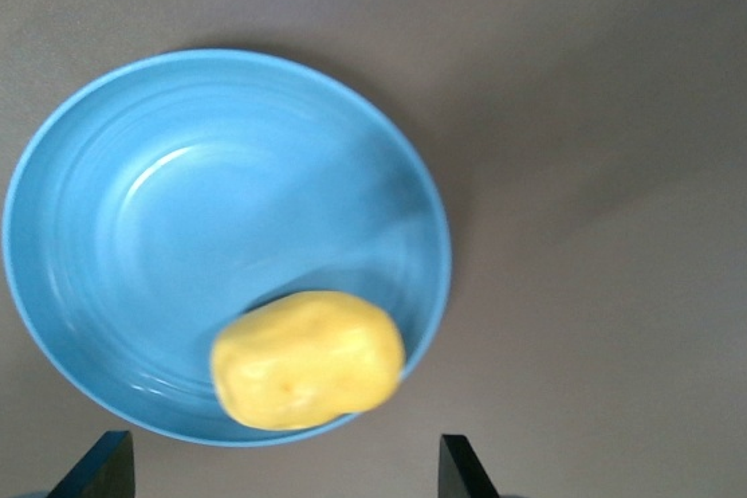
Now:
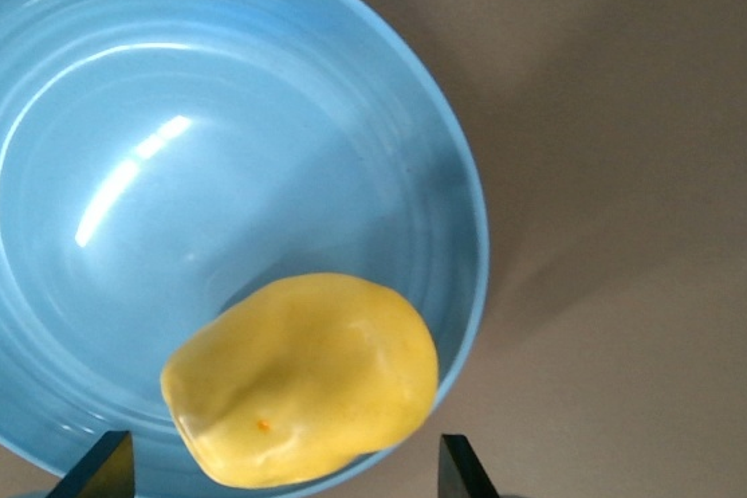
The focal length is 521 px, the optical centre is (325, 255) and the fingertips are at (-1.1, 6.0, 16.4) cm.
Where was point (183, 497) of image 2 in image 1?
[224, 438]
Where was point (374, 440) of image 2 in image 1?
[358, 405]
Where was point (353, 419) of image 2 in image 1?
[346, 390]
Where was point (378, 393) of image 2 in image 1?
[366, 375]
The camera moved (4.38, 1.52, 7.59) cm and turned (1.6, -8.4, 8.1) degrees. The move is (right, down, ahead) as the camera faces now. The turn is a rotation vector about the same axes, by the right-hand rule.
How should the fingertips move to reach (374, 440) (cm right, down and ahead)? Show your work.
Match in image 1: (358, 405)
Lens distortion: small
With the camera's turn undone = (358, 405) rotated by (-1.6, 8.4, -8.1) degrees = (459, 413)
Disparity in x = 459 - 374 = 85 px
Pixels from centre = 459 - 325 = 134 px
Depth = (focal length * move right - pixels from centre * move ahead) / disparity = (521 * 4.38 - 134 * 7.59) / 85 = (2281.98 - 1017.06) / 85 = 1264.92 / 85 = 14.9 cm
Right of the camera = (x - centre x) * depth / focal length = (374 - 325) * 14.9 / 521 = 1.4 cm
Down from the camera = (y - centre y) * depth / focal length = (440 - 255) * 14.9 / 521 = 5.3 cm
From the fingertips = (right, down, depth) - fingertips = (1.4, 5.3, 14.9) - (-1.1, 6.0, 16.4) = (2.5, -0.7, -1.5) cm
Between the fingers? maybe
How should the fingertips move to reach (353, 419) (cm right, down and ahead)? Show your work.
Match in image 1: (346, 390)
Lens distortion: small
With the camera's turn undone = (346, 390) rotated by (-1.6, 8.4, -8.1) degrees = (444, 399)
Disparity in x = 444 - 353 = 91 px
Pixels from centre = 444 - 325 = 119 px
Depth = (focal length * move right - pixels from centre * move ahead) / disparity = (521 * 4.38 - 119 * 7.59) / 91 = (2281.98 - 903.21) / 91 = 1378.77 / 91 = 15.2 cm
Right of the camera = (x - centre x) * depth / focal length = (353 - 325) * 15.2 / 521 = 0.8 cm
Down from the camera = (y - centre y) * depth / focal length = (419 - 255) * 15.2 / 521 = 4.8 cm
From the fingertips = (right, down, depth) - fingertips = (0.8, 4.8, 15.2) - (-1.1, 6.0, 16.4) = (1.9, -1.2, -1.2) cm
Between the fingers? maybe
